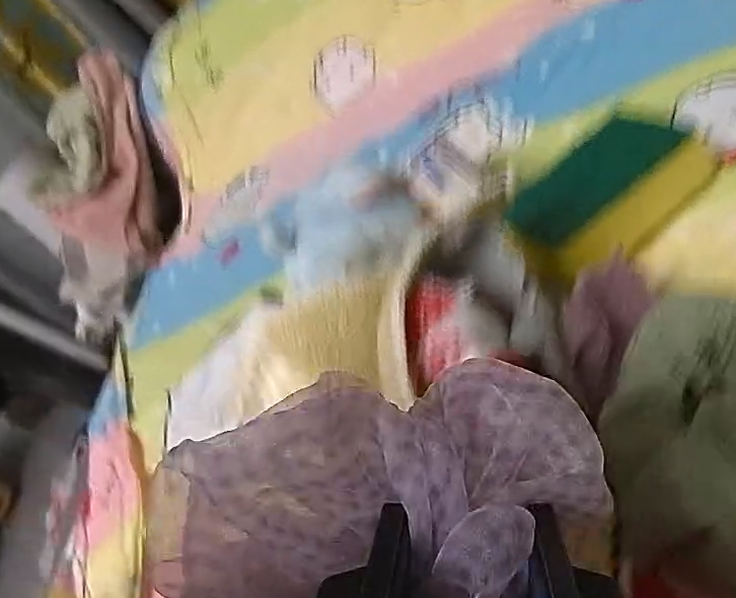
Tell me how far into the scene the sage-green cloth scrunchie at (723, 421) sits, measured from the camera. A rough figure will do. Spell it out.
fifteen centimetres
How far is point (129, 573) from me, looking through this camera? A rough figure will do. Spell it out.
thirty-six centimetres
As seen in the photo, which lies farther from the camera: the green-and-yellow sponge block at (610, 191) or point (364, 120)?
point (364, 120)
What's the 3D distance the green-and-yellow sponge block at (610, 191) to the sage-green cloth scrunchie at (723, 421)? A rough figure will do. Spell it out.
twelve centimetres
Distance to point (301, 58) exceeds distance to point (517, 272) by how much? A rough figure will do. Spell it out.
forty-four centimetres
